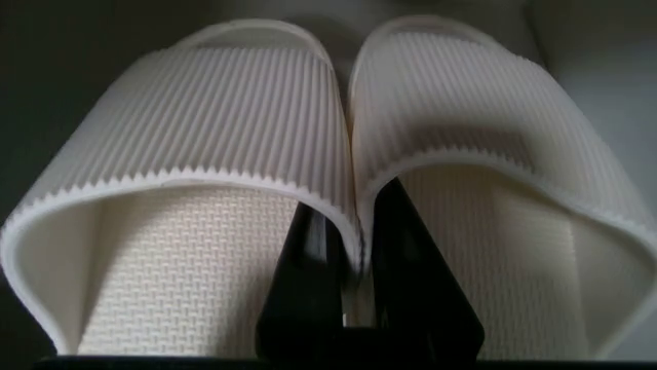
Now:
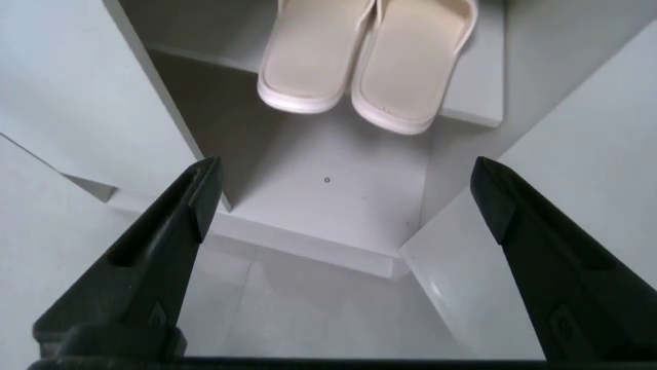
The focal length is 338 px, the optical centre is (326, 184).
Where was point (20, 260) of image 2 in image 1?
out of view
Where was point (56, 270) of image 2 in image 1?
out of view
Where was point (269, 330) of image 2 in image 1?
out of view
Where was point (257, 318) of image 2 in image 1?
out of view
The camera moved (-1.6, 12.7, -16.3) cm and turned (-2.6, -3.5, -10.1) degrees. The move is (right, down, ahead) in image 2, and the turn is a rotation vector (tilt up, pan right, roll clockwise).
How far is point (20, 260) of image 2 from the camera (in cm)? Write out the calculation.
In image 1: out of view, so can't triangulate
Estimated depth ≈ 53.8 cm
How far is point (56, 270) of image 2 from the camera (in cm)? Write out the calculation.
In image 1: out of view, so can't triangulate
Estimated depth ≈ 53.0 cm
